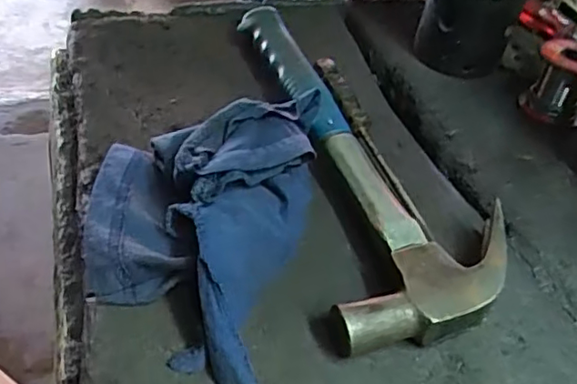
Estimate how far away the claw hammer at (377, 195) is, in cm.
43.4
